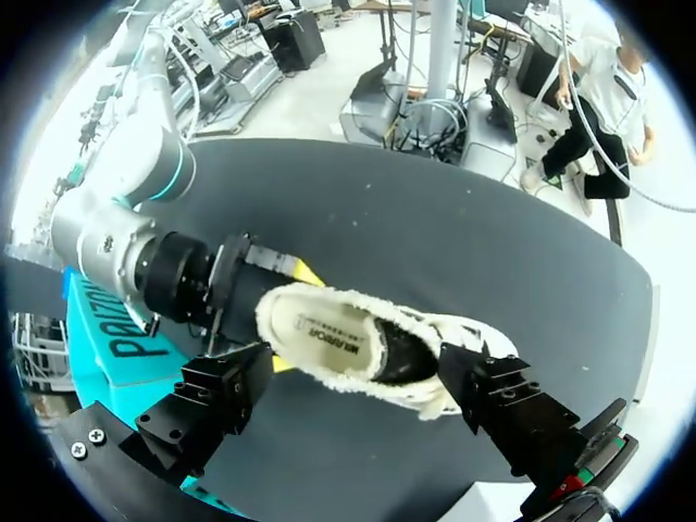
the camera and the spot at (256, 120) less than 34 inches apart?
No
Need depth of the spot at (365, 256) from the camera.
Close to 252 millimeters.
